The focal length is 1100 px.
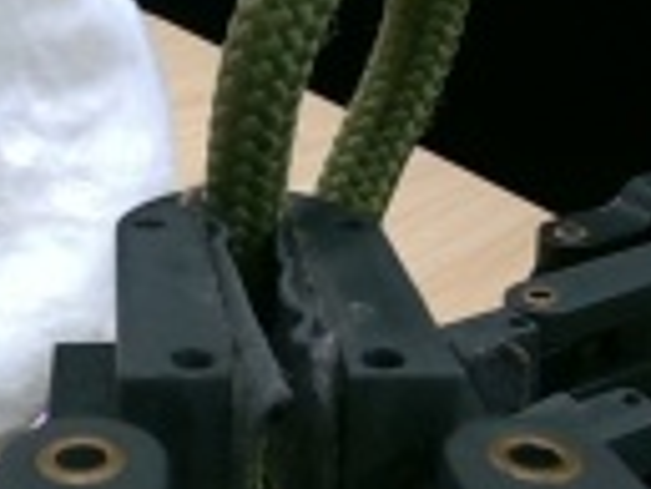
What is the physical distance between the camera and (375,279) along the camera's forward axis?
95 mm

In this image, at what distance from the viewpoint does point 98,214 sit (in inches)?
10.08

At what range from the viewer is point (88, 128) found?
25.8 centimetres

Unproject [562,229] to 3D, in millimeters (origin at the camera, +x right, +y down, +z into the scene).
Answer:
(37, -3, 186)

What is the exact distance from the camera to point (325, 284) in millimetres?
93

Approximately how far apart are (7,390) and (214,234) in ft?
0.478

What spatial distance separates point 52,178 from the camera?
252mm

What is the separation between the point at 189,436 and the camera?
0.078 metres

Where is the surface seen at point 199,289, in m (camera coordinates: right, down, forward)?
(-0.011, 0.004, 0.091)

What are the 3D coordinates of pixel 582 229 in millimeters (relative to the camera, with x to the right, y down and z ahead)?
(40, -3, 185)

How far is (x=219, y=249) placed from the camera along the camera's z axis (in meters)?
0.104

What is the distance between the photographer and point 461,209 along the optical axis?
57.4 centimetres

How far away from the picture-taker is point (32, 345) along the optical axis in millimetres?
240
